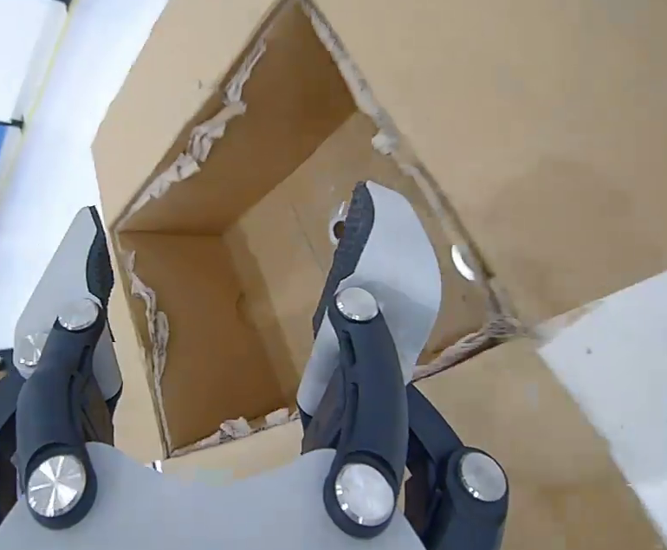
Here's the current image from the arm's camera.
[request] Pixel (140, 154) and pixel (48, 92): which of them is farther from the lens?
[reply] Pixel (48, 92).
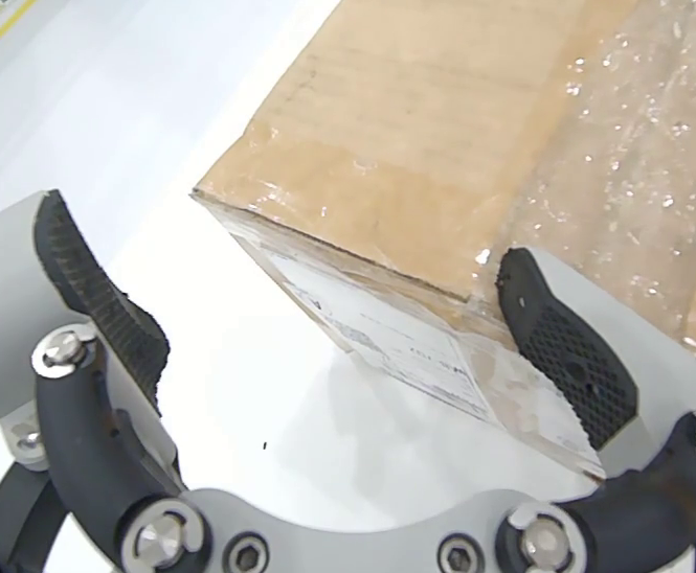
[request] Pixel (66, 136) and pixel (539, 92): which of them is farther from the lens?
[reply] Pixel (66, 136).
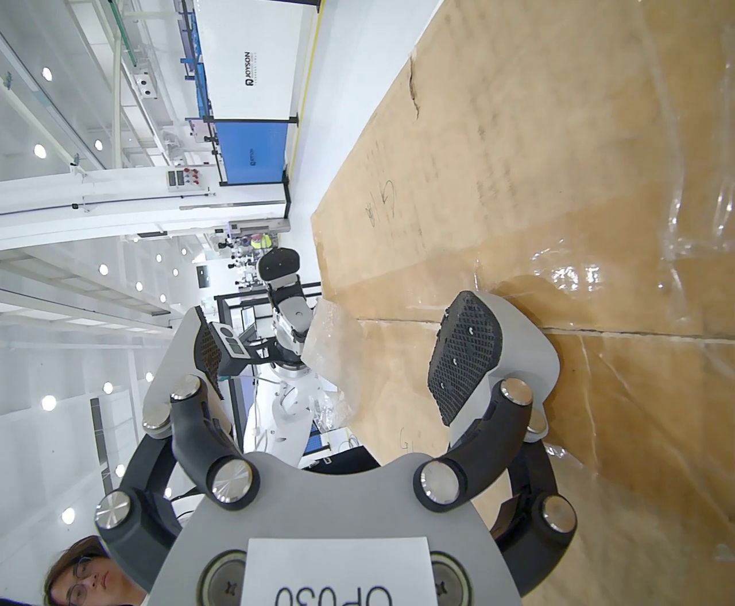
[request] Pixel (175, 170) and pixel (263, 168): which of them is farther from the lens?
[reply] Pixel (263, 168).
